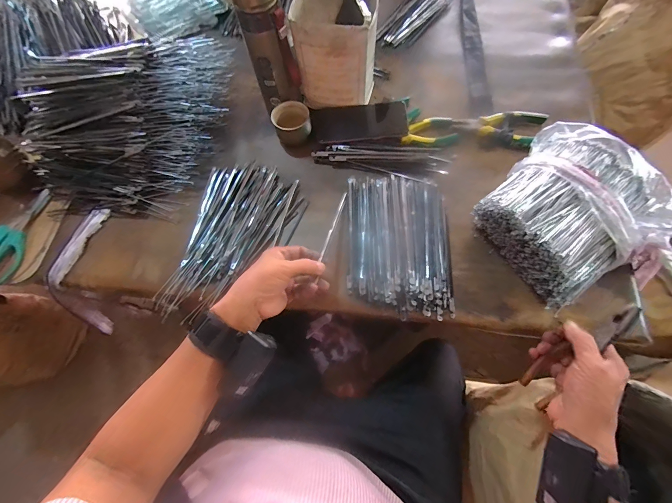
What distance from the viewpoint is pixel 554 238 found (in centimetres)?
38.2

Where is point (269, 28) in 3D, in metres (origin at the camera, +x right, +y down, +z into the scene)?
(-0.092, -0.312, 0.441)

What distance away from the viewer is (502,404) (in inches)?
22.38

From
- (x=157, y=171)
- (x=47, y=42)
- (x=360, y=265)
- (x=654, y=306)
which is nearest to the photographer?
(x=360, y=265)

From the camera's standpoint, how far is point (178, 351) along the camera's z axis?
0.34 metres

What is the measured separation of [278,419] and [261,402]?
3.7cm

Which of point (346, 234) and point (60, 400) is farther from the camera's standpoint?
point (60, 400)

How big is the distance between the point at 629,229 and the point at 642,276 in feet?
0.40

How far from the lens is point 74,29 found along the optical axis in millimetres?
635

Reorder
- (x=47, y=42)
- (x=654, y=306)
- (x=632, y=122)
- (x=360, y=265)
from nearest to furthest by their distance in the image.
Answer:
1. (x=360, y=265)
2. (x=47, y=42)
3. (x=654, y=306)
4. (x=632, y=122)

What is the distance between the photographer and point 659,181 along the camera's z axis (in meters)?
0.40

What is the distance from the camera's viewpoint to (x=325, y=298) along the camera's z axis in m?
0.45

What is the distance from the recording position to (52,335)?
101.2 cm

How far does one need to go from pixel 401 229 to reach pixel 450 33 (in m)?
0.48

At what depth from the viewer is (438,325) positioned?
108.7cm

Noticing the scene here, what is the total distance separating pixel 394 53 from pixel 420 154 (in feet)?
0.87

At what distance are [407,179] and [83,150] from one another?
501 mm

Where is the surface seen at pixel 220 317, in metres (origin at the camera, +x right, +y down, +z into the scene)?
(-0.124, 0.071, 0.348)

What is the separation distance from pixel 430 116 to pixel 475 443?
0.62 metres

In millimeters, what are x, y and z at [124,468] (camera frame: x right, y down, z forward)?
(-193, 198, 298)

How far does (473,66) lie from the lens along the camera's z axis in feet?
1.98

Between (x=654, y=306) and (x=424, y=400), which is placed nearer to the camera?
(x=424, y=400)

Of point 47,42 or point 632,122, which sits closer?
point 47,42
